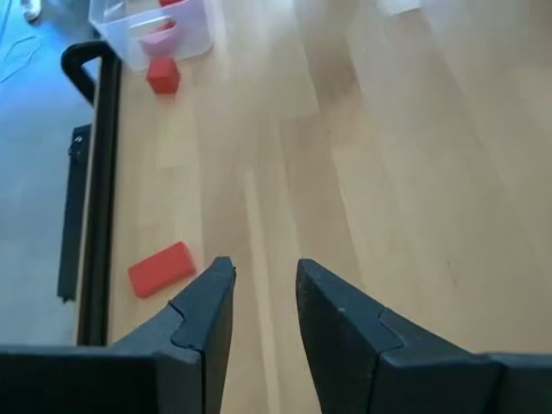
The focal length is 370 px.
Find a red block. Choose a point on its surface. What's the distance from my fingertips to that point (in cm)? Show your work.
Where the fingertips would meet: pixel (267, 276), depth ≈ 11.0 cm
Red block: pixel (166, 268), depth ≈ 35.6 cm
Forward = object depth − fingertip depth = 35.6 − 11.0 = 24.6 cm
Right of the fingertips ≈ -7.3 cm
Down from the fingertips ≈ 3.5 cm
Total distance = √(forward² + right² + down²) = √(24.6² + (-7.3)² + 3.5²) = 25.9 cm
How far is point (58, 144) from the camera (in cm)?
165.9
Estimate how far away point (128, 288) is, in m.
0.37
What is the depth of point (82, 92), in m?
0.54
